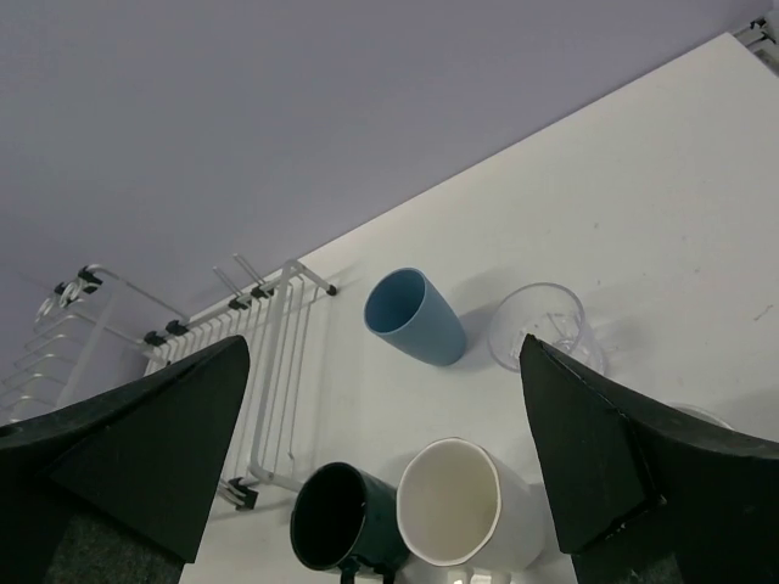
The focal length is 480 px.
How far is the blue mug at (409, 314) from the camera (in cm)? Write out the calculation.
Real size ~ 11.9 cm
Opposite edges: (378, 283), (455, 361)
Size in the image = sqrt((455 - 378)**2 + (361 - 283)**2) = 110 px
Distance from the camera = focal length * real size / size in the image = 480 * 11.9 / 110 = 51.9 cm
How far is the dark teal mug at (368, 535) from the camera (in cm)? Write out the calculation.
Real size ~ 11.4 cm
Opposite edges: (297, 500), (408, 555)
Size in the image = sqrt((408 - 297)**2 + (555 - 500)**2) = 124 px
Distance from the camera = focal length * real size / size in the image = 480 * 11.4 / 124 = 44.1 cm
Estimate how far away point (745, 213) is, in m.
0.427
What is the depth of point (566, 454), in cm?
10.8
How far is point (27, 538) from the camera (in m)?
0.065
